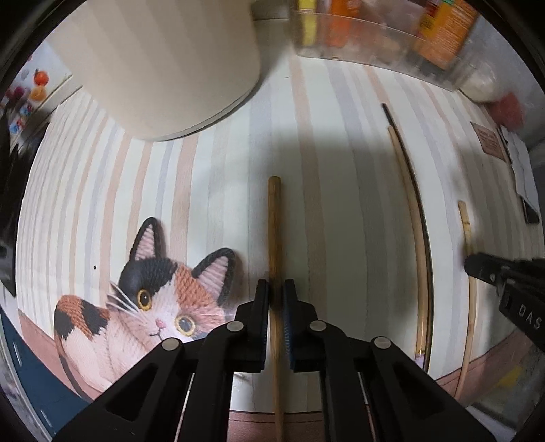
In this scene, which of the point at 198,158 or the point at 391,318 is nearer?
the point at 391,318

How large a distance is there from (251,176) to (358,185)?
0.079 meters

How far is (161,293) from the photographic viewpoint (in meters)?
0.134

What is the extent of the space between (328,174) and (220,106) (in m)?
0.103

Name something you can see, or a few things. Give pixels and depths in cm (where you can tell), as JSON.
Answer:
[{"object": "brown stick", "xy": [273, 231], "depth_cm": 13.6}, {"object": "cream tub", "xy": [170, 68], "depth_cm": 8.9}, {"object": "mat", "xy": [211, 190], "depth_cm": 14.6}, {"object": "clear bin", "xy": [392, 41]}]

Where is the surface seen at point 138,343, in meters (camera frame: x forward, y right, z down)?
(0.128, -0.114, 0.094)

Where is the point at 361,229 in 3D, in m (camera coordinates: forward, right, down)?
(0.136, 0.061, -0.001)

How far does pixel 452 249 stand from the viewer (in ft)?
0.425

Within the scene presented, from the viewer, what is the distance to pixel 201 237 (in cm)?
14.0

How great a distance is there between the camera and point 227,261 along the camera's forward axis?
0.448ft

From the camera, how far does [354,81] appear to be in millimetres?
161

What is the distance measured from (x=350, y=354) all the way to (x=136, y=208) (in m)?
0.180

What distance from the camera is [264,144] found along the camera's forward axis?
150 mm

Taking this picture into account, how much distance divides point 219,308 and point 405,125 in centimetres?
22.5

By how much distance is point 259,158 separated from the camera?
0.486ft

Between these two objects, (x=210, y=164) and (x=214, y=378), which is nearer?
(x=214, y=378)

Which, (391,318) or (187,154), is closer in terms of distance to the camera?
(391,318)

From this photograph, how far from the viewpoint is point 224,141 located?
0.153 metres
